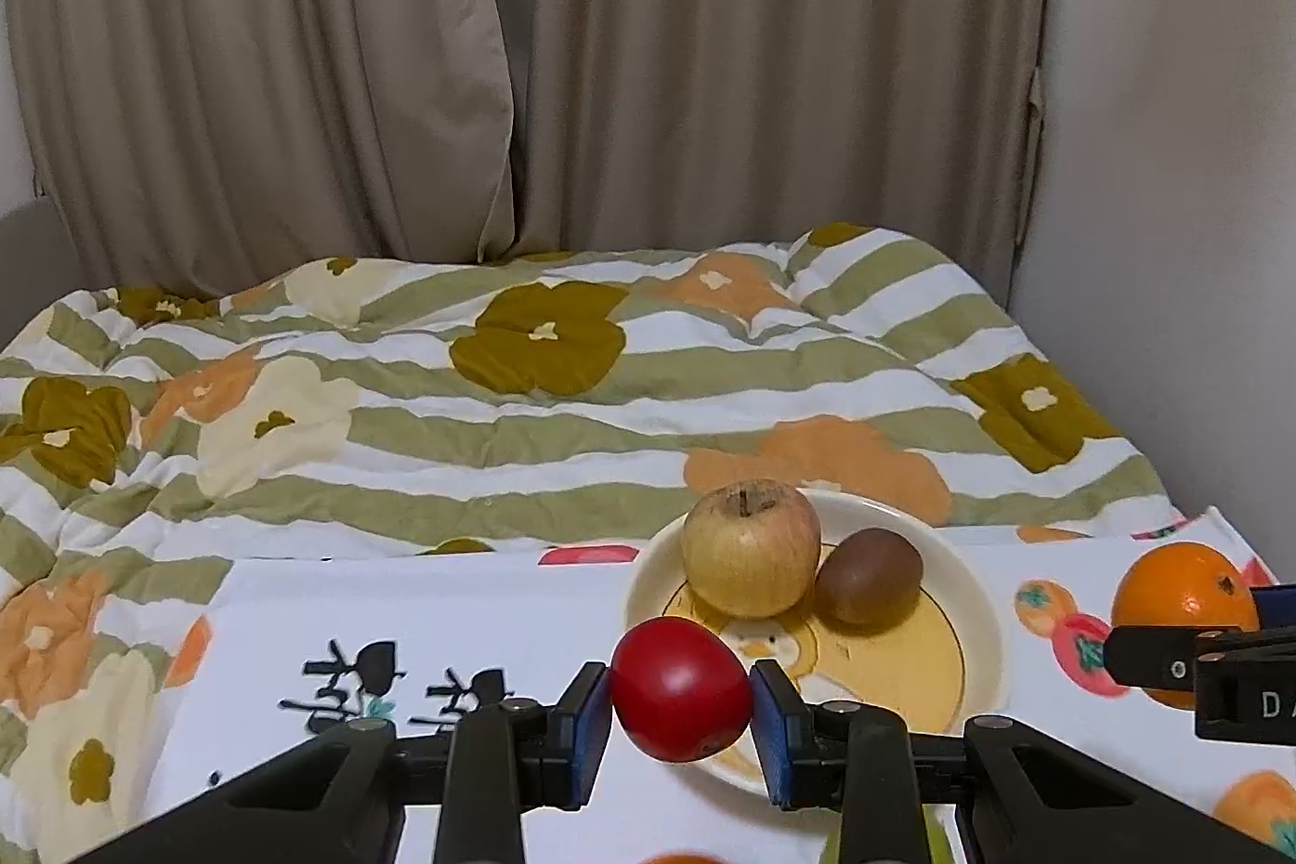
- the apple near 751,537 span across: 69 millimeters
- grip width for the red tomato near 679,688: 28 millimeters
- camera range to the kiwi near 870,575: 347 millimeters
